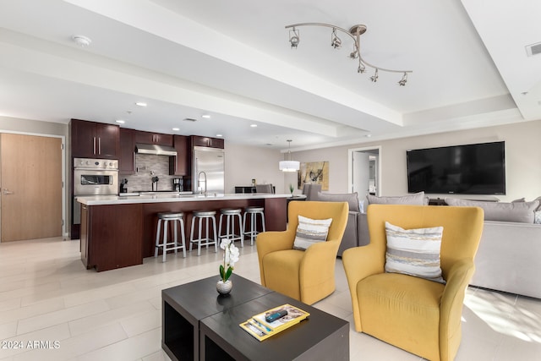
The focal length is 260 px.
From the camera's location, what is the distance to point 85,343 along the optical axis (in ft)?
6.09

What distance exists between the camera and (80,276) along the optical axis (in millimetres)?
3180

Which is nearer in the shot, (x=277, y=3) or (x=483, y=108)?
(x=277, y=3)

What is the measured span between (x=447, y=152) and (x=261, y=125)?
410 centimetres

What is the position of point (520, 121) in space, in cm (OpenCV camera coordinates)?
(467, -111, 494)

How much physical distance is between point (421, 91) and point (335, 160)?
3.99 metres

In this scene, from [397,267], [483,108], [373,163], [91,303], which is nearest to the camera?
[397,267]

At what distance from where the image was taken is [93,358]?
170cm

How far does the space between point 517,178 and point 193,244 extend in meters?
6.07

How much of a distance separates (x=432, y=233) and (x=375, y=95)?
10.2ft

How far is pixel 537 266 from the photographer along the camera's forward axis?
245cm

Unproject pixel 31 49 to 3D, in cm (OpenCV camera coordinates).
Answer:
(-264, -145, 292)

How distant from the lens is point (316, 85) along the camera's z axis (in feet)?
12.1

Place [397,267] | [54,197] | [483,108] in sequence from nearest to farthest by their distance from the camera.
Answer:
[397,267] < [483,108] < [54,197]

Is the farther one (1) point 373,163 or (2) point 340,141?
(1) point 373,163

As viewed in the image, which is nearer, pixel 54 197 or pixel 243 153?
pixel 54 197

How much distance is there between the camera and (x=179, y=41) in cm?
234

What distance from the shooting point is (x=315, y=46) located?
2.86m

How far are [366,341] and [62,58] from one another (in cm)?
420

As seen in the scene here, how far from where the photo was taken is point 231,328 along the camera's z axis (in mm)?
1308

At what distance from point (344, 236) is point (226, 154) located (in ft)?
17.0

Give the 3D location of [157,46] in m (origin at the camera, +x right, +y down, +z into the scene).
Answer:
(-1.01, -1.21, 2.37)

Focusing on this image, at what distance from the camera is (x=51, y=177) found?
557 centimetres
